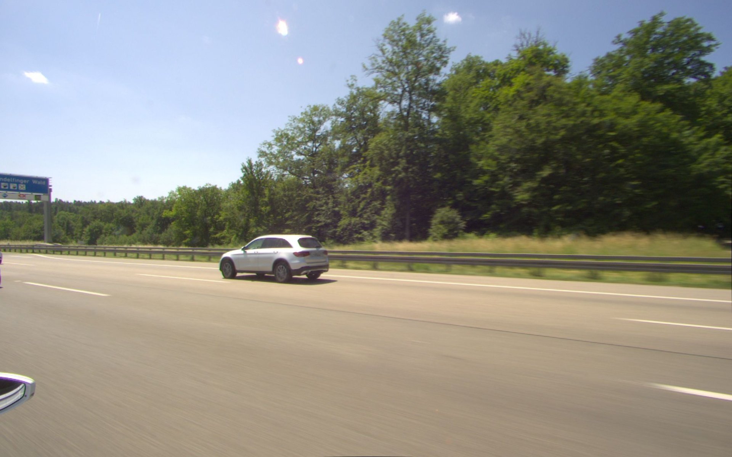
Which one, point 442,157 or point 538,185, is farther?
point 442,157

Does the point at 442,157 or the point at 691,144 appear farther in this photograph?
the point at 442,157

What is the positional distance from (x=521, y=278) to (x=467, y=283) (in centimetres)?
314

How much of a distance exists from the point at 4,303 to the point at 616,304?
1471 centimetres

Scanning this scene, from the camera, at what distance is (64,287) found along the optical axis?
11905mm

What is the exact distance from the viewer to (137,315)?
295 inches

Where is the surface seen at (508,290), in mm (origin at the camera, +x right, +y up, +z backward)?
(4378, -1636, -11580)

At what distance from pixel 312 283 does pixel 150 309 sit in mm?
5868

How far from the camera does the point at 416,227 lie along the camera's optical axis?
4129cm

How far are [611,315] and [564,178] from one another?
2479cm

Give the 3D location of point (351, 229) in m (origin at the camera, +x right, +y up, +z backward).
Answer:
(-1.95, 0.79, -48.49)

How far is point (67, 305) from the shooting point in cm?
861

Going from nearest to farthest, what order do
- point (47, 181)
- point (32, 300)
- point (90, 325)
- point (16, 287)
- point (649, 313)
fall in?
point (90, 325), point (649, 313), point (32, 300), point (16, 287), point (47, 181)

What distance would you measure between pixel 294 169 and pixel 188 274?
149 ft

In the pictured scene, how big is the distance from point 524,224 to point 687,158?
12.6 meters

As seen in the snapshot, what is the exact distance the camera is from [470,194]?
35.7m

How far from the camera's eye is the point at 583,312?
8.02 meters

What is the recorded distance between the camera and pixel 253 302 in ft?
30.1

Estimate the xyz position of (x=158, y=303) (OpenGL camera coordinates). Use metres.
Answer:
(-4.99, -1.57, -8.99)

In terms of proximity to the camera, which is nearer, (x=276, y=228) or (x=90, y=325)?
(x=90, y=325)

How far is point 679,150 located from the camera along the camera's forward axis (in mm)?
29386

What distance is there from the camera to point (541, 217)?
101 ft

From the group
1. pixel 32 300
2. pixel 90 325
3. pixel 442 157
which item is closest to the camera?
pixel 90 325
